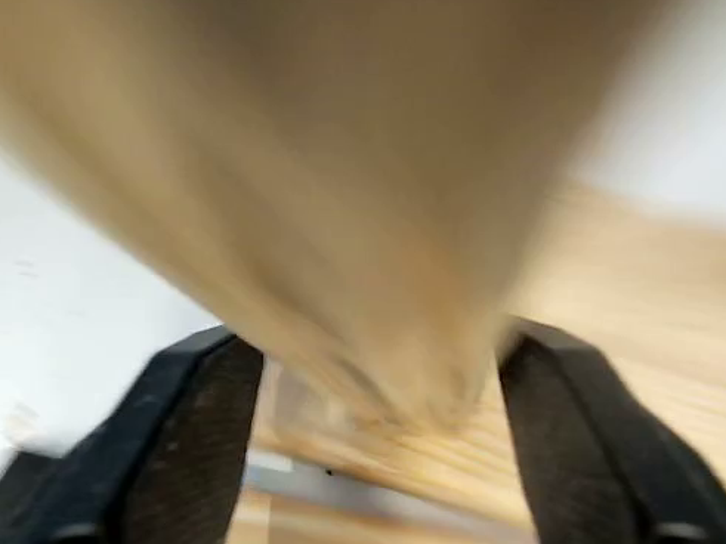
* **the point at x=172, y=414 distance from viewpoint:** 6 cm.
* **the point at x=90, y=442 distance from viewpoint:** 6 cm.
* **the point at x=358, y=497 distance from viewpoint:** 11 cm.
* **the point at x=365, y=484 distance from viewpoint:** 11 cm.
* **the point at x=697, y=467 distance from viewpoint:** 6 cm.
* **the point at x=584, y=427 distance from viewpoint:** 6 cm.
